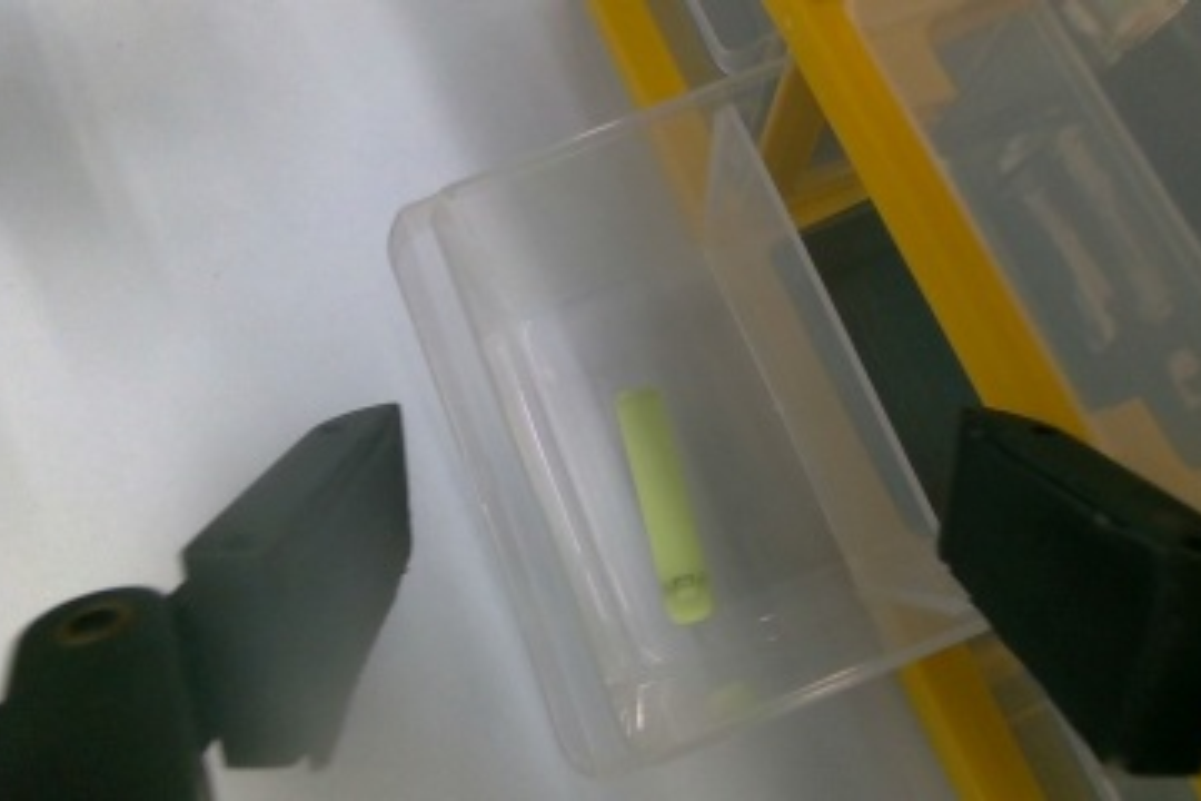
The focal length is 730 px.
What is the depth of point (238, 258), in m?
0.259
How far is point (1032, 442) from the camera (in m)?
0.083
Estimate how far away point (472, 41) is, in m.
0.274
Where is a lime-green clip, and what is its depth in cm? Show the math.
Pixel: (648, 432)
Endpoints: (637, 392), (695, 622)
Apparent span = √((695 − 637)² + (622 − 392)²) = 237 px
True span ≈ 6.6 cm
Depth = focal length × true span / apparent span = 730 × 6.6 / 237 = 20.3 cm
